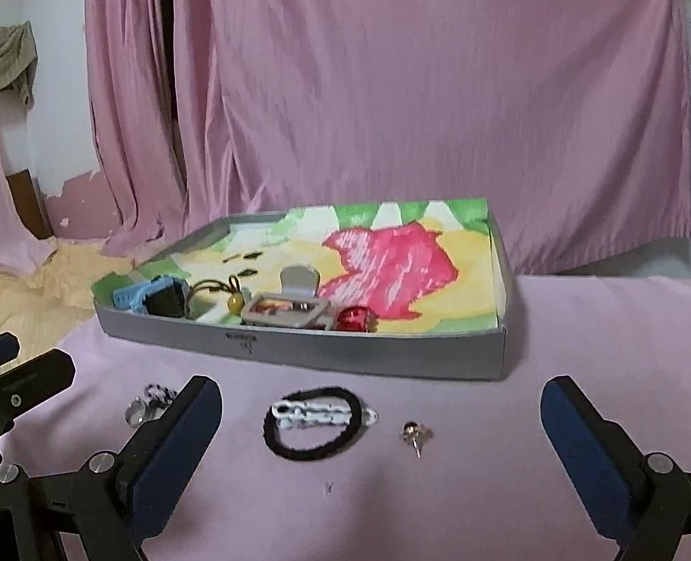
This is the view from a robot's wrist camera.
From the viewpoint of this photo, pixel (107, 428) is 0.21 metres away.
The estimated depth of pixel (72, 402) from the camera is 0.23 metres.
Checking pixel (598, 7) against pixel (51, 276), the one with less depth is pixel (598, 7).
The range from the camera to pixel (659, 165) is 0.77 metres.
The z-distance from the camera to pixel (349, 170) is 1.03 metres.
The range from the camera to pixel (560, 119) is 0.83 metres.
